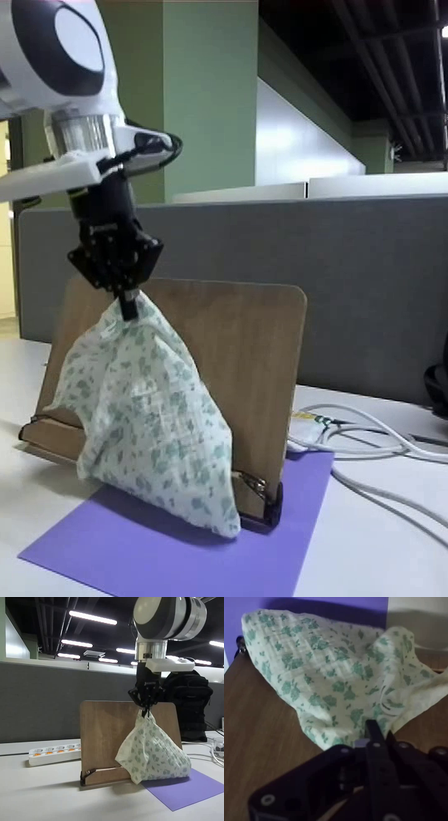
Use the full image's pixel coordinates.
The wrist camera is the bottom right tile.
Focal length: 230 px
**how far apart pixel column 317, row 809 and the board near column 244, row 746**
about 169 millimetres

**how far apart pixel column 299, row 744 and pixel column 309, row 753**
about 15 millimetres

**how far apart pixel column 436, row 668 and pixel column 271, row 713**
about 227 millimetres

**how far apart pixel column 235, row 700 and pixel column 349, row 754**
about 222 millimetres

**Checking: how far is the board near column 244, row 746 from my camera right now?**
about 245 millimetres

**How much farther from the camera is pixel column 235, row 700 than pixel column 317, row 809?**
about 189 millimetres

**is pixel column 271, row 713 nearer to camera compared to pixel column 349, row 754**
no

